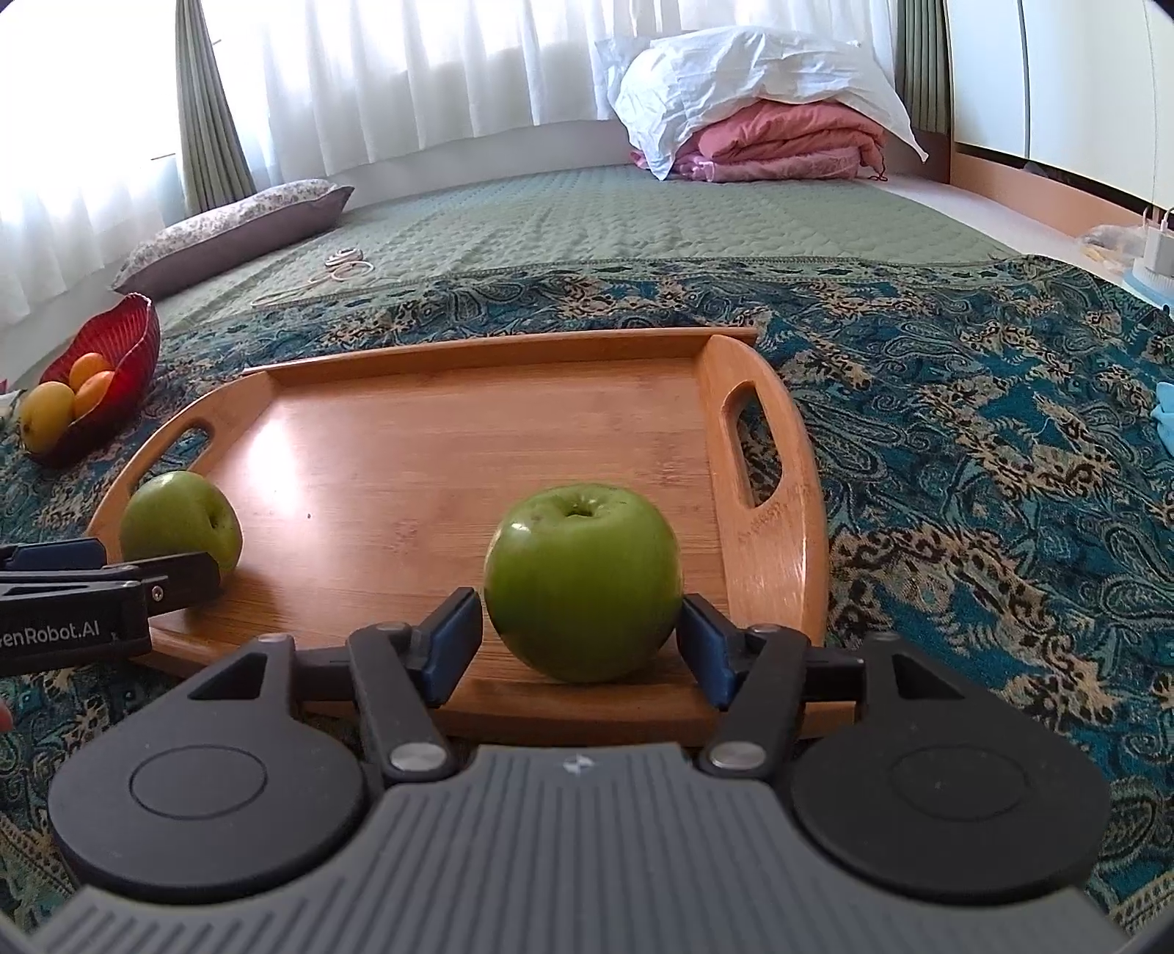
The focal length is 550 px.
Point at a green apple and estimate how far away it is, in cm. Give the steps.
Position in the image: (585, 561)
Endpoints: (484, 583), (682, 583)
Apparent size = 682 - 484 = 198 px
Real size ≈ 4.7 cm
Depth = focal length × real size / apparent size = 550 × 4.7 / 198 = 13.1 cm
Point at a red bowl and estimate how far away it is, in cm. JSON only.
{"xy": [124, 332], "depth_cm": 45.4}
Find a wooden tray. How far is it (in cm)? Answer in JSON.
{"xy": [368, 475], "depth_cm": 26.6}
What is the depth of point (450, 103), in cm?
130.3
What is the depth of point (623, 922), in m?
0.034
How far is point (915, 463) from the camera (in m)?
0.237
